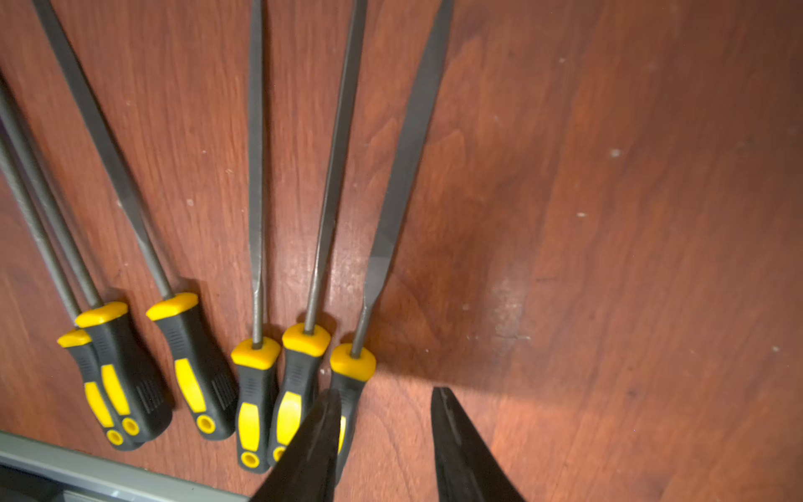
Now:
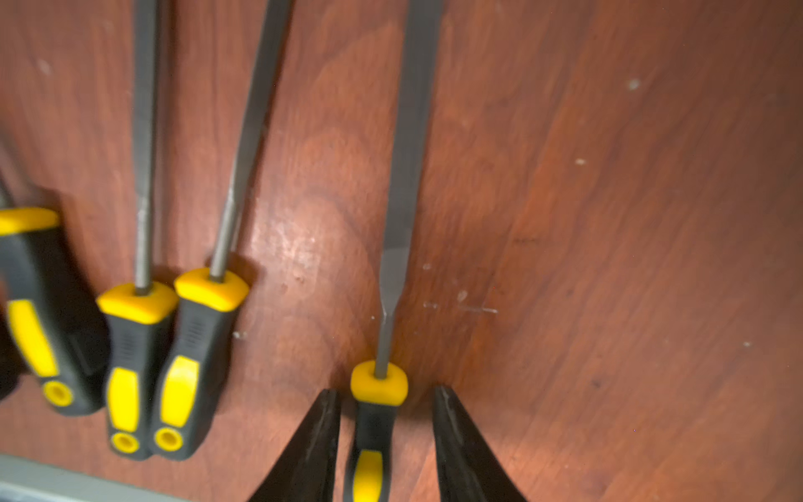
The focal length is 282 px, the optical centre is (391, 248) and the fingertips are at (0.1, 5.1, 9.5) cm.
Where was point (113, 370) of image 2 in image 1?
[241, 405]
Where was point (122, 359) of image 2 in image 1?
[247, 396]
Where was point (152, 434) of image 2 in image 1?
[270, 452]
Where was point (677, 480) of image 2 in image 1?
[736, 482]
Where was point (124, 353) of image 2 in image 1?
[248, 391]
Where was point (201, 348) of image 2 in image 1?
[302, 384]
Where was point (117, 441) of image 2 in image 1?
[244, 459]
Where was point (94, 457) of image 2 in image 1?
[220, 473]
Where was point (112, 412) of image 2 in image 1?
[241, 436]
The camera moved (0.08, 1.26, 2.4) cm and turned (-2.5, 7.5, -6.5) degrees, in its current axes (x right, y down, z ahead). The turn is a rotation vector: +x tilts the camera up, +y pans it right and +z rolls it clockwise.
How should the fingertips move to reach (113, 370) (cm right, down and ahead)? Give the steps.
Match in image 1: (241, 405)
Lens distortion: small
With the camera's turn undone = (241, 405) rotated by (2.5, -7.5, 6.5) degrees = (176, 381)
Disparity in x = 176 - 113 = 63 px
Pixels from centre = 176 - 391 = -215 px
Depth = (focal length * move right - pixels from centre * move ahead) / disparity = (282 * 0.08 - (-215) * 2.4) / 63 = (22.56 - (-516)) / 63 = 538.56 / 63 = 8.5 cm
Right of the camera: about -8.4 cm
Down from the camera: about 3.5 cm
Offset = (right, down, depth) - fingertips = (-8.4, 3.5, 8.5) - (0.1, 5.1, 9.5) = (-8.5, -1.6, -1.0) cm
Between the fingers? no
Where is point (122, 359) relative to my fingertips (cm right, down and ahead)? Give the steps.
Match in image 1: (247, 396)
Lens distortion: small
With the camera's turn undone = (247, 396) rotated by (2.5, -7.5, 6.5) degrees = (184, 372)
Disparity in x = 184 - 122 = 62 px
Pixels from centre = 184 - 391 = -207 px
Depth = (focal length * move right - pixels from centre * move ahead) / disparity = (282 * 0.08 - (-207) * 2.4) / 62 = (22.56 - (-496.8)) / 62 = 519.36 / 62 = 8.4 cm
Right of the camera: about -8.0 cm
Down from the camera: about 3.1 cm
Offset = (right, down, depth) - fingertips = (-8.0, 3.1, 8.4) - (0.1, 5.1, 9.5) = (-8.1, -2.0, -1.1) cm
Between the fingers? no
